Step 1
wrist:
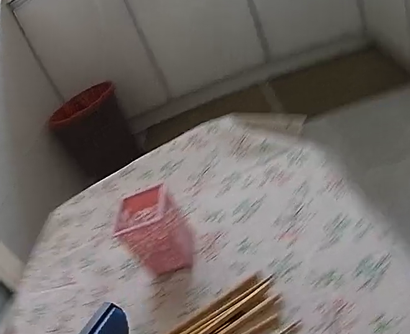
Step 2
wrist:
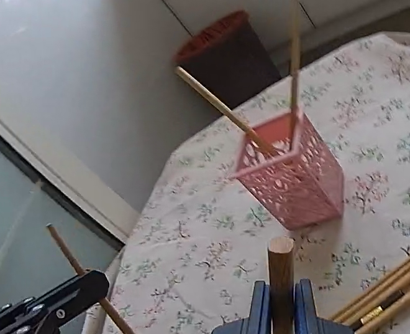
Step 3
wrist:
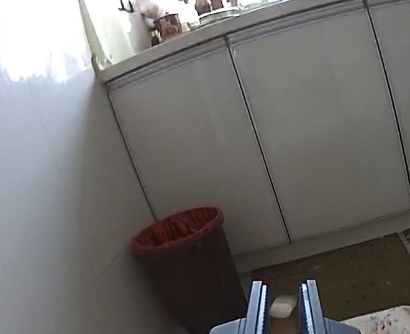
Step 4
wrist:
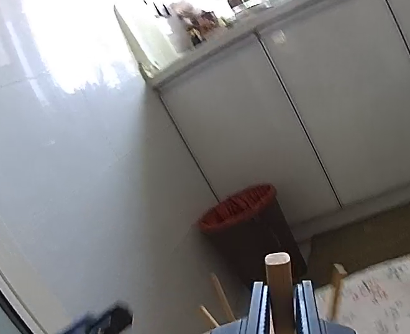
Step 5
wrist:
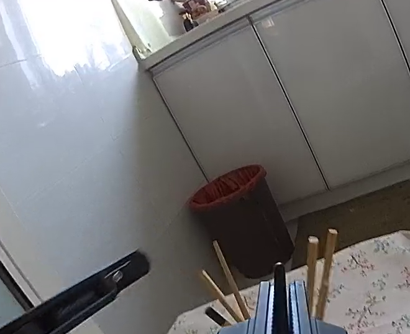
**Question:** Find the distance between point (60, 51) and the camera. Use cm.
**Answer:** 95.1 cm

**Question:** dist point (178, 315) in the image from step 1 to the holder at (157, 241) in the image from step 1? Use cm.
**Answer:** 10.0 cm

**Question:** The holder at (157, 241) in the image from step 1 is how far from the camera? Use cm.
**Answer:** 49.5 cm

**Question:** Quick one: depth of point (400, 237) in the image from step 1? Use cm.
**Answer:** 69.9 cm

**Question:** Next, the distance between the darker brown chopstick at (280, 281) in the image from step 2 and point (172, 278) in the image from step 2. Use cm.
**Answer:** 40.2 cm

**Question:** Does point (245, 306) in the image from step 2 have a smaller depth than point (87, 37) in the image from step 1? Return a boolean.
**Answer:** true

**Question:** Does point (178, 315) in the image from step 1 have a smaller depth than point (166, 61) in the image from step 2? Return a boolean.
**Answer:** true

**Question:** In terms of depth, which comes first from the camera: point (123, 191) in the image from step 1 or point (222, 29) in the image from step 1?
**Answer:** point (123, 191) in the image from step 1

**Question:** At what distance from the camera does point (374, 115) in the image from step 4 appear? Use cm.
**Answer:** 108.7 cm

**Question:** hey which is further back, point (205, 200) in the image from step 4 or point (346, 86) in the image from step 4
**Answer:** point (205, 200) in the image from step 4

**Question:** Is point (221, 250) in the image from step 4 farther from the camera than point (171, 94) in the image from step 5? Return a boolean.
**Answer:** false

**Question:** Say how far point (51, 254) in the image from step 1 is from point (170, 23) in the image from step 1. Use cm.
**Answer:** 91.5 cm

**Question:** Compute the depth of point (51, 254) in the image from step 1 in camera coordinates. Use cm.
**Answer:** 70.1 cm

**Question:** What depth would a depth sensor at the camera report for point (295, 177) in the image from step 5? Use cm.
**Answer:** 130.8 cm

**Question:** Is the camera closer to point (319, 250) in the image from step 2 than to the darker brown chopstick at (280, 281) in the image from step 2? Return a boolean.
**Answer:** false

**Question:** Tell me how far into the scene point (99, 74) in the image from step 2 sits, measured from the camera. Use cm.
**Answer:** 92.9 cm

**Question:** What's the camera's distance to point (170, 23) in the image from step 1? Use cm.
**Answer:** 130.5 cm

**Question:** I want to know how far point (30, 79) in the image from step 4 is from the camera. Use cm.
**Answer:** 83.9 cm

